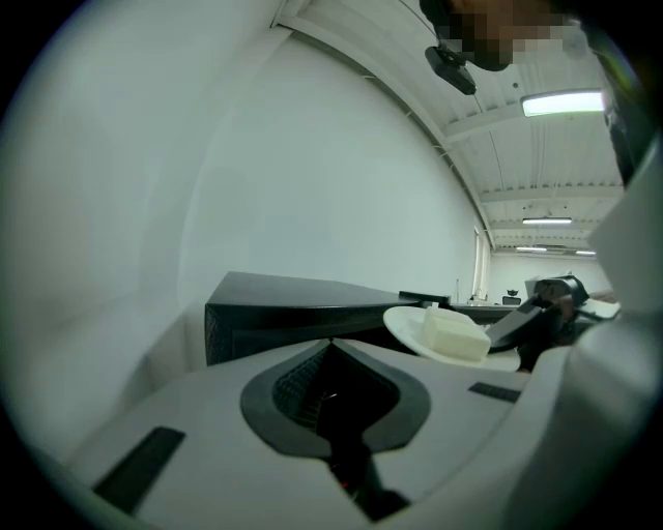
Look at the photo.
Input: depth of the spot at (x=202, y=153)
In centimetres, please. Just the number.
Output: 39.2
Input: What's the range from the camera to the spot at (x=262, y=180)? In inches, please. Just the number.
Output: 20.9
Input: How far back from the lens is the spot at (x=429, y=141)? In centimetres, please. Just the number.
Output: 138.3
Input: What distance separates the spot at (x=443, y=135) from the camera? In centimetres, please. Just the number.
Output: 123.5
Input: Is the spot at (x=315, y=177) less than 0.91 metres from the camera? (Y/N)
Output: Y
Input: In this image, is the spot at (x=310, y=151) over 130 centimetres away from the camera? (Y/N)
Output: N
